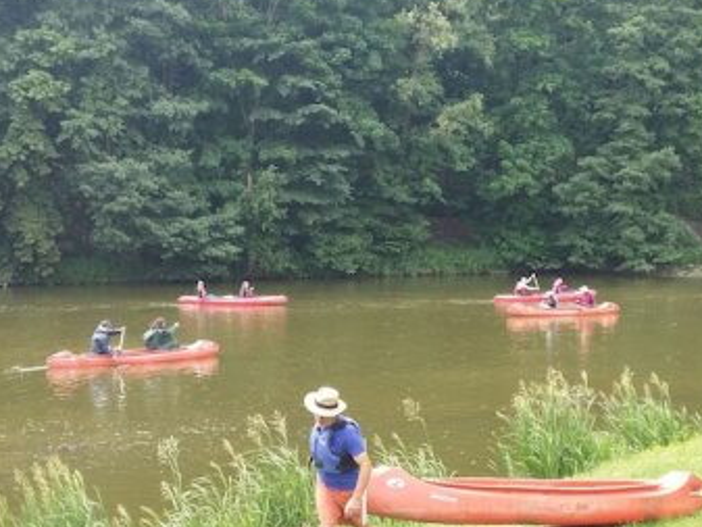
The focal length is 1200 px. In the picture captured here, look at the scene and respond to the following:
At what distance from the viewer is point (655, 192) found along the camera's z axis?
178 ft

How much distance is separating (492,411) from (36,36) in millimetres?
32791

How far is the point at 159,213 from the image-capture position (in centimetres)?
4796

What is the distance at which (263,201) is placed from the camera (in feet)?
162

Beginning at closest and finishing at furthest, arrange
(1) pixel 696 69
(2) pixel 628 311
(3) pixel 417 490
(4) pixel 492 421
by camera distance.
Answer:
(3) pixel 417 490
(4) pixel 492 421
(2) pixel 628 311
(1) pixel 696 69

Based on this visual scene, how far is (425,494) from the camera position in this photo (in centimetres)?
915

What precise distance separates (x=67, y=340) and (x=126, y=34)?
22286 mm

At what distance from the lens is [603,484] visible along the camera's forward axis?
983cm

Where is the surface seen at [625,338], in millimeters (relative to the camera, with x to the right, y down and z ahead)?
(6803, 1855, 29285)

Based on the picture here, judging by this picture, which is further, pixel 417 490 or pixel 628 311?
pixel 628 311

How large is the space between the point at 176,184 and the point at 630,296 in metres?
19.1

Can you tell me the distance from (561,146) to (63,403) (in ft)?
120

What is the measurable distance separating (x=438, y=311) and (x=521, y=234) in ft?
63.8

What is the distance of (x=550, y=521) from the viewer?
30.4ft

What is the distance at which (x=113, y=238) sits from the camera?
47331 millimetres

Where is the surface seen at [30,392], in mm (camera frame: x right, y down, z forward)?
(-6042, 2444, 23030)

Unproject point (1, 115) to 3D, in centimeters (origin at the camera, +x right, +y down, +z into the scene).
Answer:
(-1335, -565, 4693)

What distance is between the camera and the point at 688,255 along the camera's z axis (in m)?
53.2

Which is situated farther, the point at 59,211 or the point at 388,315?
the point at 59,211

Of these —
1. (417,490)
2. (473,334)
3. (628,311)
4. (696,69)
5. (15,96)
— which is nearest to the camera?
(417,490)

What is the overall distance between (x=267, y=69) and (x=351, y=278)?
977 cm

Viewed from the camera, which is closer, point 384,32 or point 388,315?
point 388,315

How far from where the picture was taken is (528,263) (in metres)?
54.2
